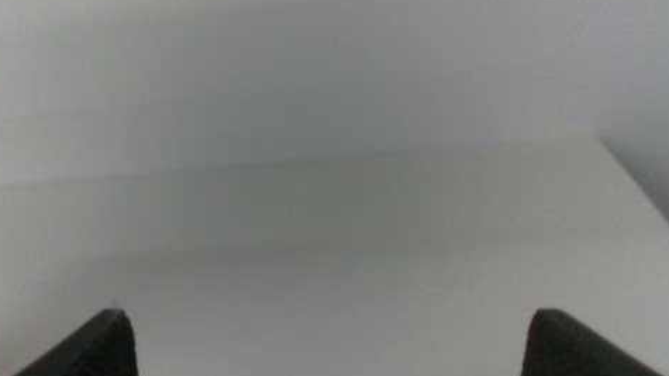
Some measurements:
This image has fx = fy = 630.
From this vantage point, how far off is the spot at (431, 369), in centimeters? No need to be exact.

38

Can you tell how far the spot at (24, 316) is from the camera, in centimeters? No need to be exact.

46

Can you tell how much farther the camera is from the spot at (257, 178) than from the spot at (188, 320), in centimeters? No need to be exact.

20

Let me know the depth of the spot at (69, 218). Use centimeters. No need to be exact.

60

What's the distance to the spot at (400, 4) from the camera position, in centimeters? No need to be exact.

59

